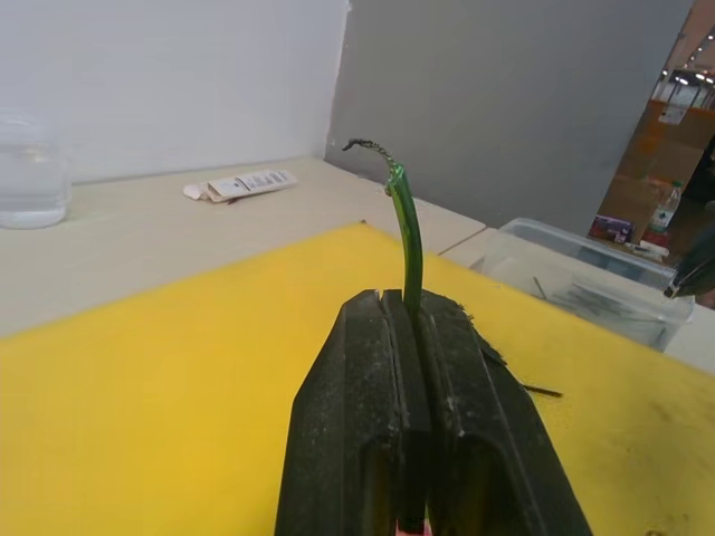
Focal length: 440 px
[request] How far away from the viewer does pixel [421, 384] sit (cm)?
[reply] around 6.4 centimetres
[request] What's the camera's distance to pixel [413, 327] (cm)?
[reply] around 7.7 centimetres
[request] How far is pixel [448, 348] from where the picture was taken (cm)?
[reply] around 6.8 centimetres
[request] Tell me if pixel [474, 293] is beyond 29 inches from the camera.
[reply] no
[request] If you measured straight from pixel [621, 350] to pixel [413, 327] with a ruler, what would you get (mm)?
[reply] around 410 millimetres
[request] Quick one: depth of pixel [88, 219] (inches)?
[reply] around 18.8 inches
